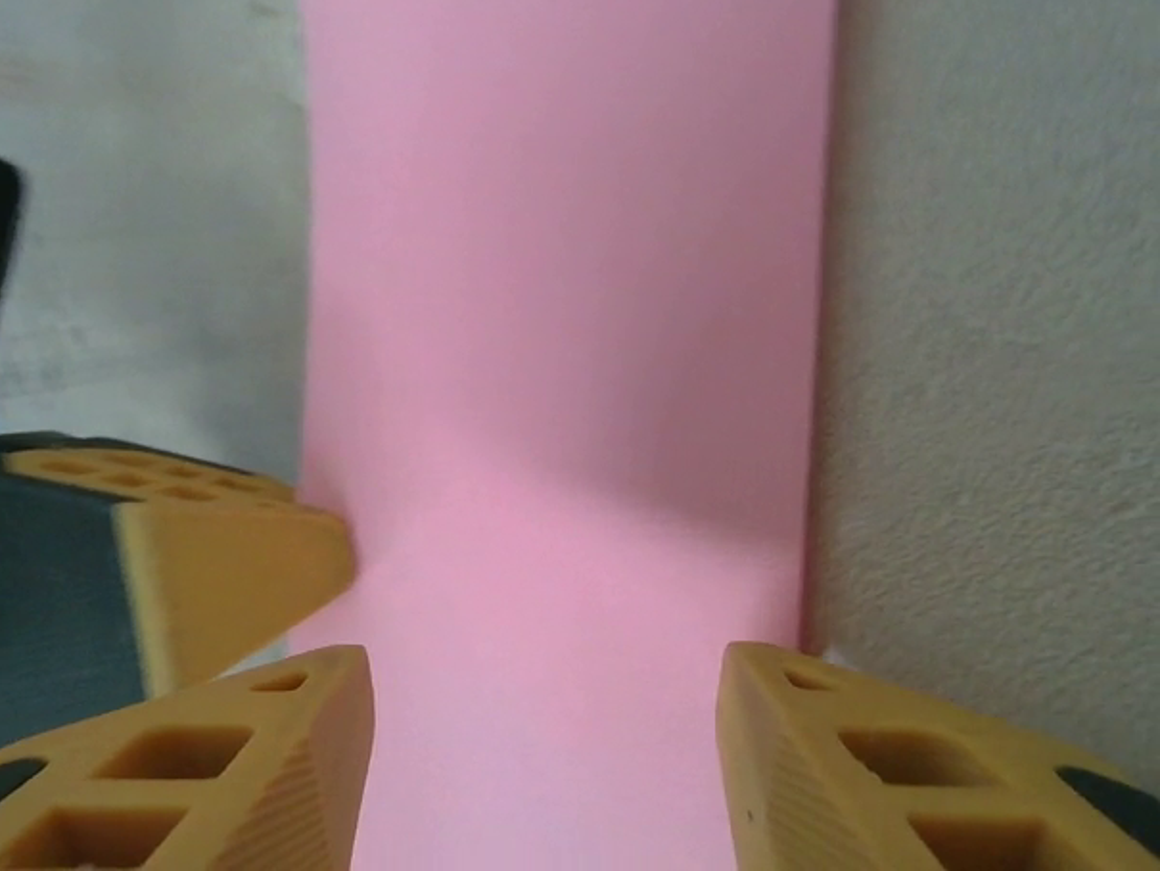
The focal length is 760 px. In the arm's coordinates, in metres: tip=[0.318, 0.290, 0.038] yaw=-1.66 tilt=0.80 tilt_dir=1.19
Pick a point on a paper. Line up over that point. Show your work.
Paper: at (566, 296)
Spot straight below the gripper: (678, 599)
Offset right in the picture ≈ -0.022 m
Offset up in the picture ≈ 0.043 m
Picture right, in the arm's axes = (cos(yaw), sin(yaw)) = (cos(-1.66), sin(-1.66)) = (-0.089, -0.996)
Picture up, in the arm's axes = (-sin(yaw), cos(yaw)) = (0.996, -0.089)
Move = offset right * picture right + offset up * picture up = -0.022 * (-0.089, -0.996) + 0.043 * (0.996, -0.089) = (0.045, 0.018) m
Goal = tip + move = (0.318, 0.290) + (0.045, 0.018) = (0.363, 0.308) m
Distance to move = sqrt(0.045^2 + 0.018^2) = 0.048 m
Already lined up (within 0.02 m)? 0.048 >= 0.02, so no
